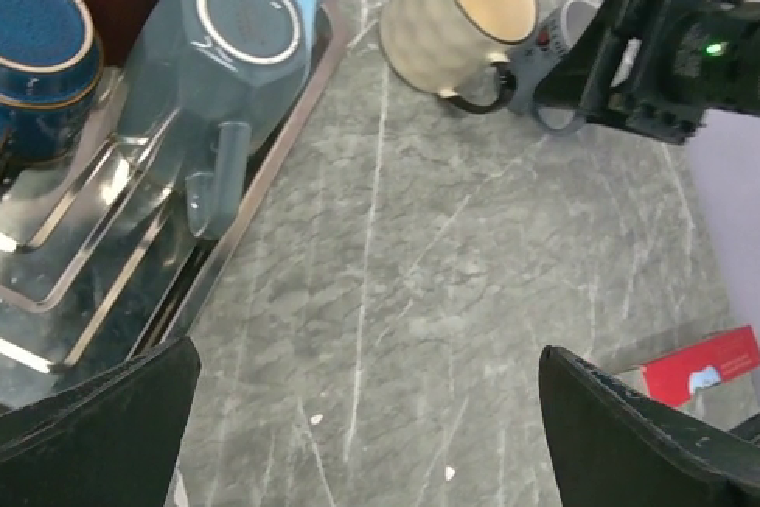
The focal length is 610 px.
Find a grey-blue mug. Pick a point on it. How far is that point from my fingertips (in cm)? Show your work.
Where the fingertips would meet: pixel (365, 356), depth ≈ 14.9 cm
Grey-blue mug: pixel (216, 69), depth ≈ 26.1 cm
Forward = object depth - fingertip depth = 26.1 - 14.9 = 11.2 cm
Right of the fingertips ≈ -6.8 cm
Down from the fingertips ≈ -11.0 cm
Straight-line distance = √(forward² + right² + down²) = √(11.2² + (-6.8)² + (-11.0)²) = 17.1 cm
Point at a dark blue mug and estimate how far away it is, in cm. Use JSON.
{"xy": [16, 39], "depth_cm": 24.4}
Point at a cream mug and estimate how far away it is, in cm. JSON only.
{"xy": [456, 34], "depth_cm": 40.6}
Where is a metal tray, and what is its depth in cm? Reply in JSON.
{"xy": [47, 279], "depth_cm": 30.4}
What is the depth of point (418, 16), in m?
0.417
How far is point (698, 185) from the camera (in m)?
0.708
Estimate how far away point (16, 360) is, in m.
0.290
